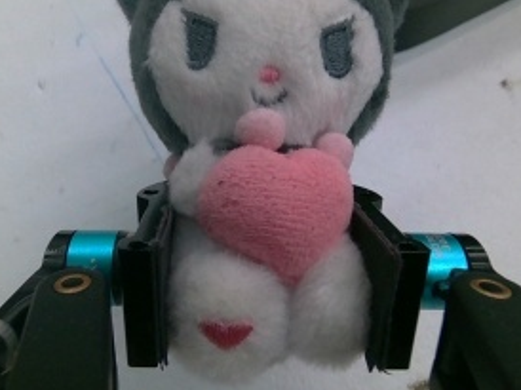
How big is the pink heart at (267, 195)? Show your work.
Physical size ≈ 2.7 cm
Edges: (216, 164), (337, 237)
Size in pixels = √((337 − 216)² + (237 − 164)²) = 141 px
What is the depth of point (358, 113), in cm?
7.6
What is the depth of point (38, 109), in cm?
19.6
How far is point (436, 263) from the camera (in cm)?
7.9
